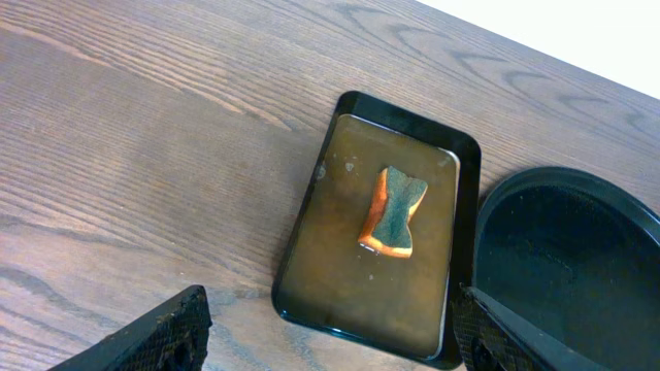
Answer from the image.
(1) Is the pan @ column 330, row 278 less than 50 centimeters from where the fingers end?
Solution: yes
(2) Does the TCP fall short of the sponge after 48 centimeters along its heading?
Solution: no
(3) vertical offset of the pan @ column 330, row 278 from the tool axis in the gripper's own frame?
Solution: 16.1 centimeters down
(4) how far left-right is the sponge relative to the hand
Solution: 6.4 centimeters to the right
